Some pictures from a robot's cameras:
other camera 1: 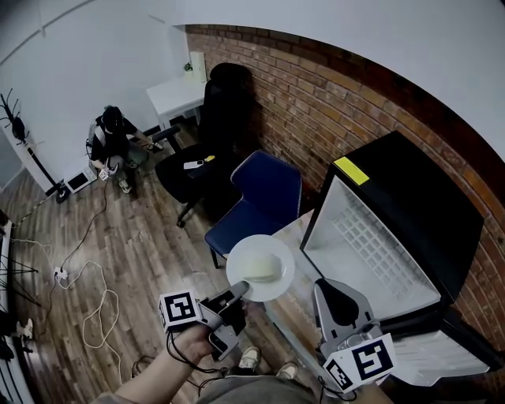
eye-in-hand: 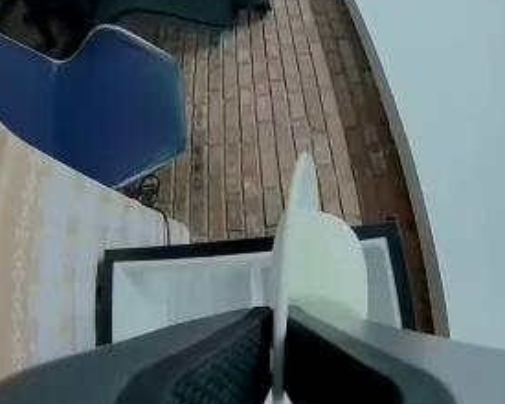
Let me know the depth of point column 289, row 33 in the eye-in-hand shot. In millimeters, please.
~1028 mm.

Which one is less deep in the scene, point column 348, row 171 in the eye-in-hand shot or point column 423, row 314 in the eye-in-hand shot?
Point column 423, row 314 in the eye-in-hand shot.

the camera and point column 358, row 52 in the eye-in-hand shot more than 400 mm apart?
Yes.

